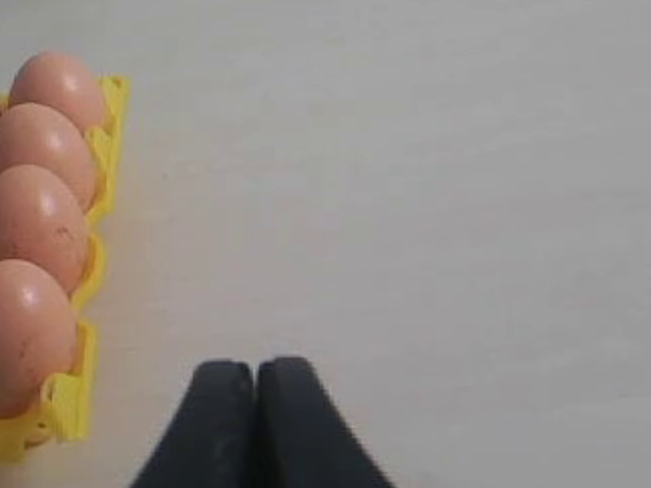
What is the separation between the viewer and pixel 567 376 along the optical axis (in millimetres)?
347

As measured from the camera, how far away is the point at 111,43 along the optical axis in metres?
0.587

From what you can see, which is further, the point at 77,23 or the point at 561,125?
the point at 77,23

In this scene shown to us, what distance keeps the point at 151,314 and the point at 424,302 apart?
0.108m

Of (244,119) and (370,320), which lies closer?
(370,320)

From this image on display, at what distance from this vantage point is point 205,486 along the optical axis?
0.088 meters

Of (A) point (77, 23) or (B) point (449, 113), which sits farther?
(A) point (77, 23)

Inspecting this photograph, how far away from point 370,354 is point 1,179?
0.487ft

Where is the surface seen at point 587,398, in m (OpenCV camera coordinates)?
(0.085, 0.050, 0.339)

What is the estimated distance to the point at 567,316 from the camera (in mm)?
368

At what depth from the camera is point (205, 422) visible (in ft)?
0.327

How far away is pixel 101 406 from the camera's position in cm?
36.0

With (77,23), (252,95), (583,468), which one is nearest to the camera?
(583,468)

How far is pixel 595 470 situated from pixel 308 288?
12.8 cm

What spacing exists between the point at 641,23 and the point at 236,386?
0.465m

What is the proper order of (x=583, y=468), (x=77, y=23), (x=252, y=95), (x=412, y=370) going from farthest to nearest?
(x=77, y=23) > (x=252, y=95) > (x=412, y=370) > (x=583, y=468)

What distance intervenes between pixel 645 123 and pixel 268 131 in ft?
0.569

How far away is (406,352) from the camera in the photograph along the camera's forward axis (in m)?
0.363

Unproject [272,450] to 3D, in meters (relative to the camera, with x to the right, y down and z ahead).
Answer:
(-0.005, 0.020, 0.096)

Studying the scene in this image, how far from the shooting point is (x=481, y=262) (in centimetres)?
39.6

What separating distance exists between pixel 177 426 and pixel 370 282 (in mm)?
296

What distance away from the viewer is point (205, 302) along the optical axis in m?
0.396

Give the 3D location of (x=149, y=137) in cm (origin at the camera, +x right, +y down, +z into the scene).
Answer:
(-8.9, -5.4, 49.7)
